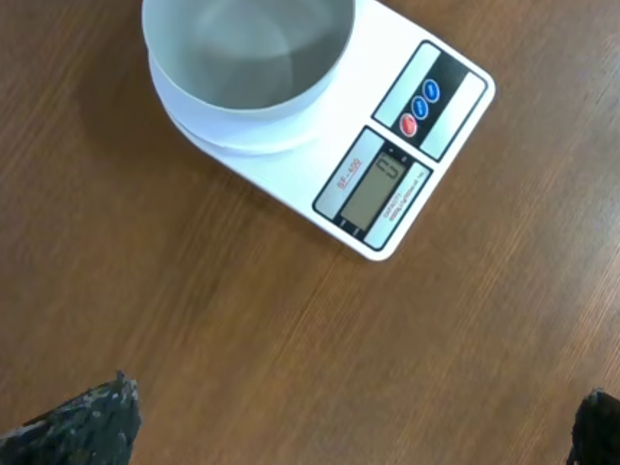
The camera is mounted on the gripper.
Query: my fingertips and the scale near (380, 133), less than 60 centimetres apart? Write 1 for yes and 0 for no.
Result: 1
Query: Figure out the distance from the fingertips to the display.
Result: I estimate 22.6 centimetres.
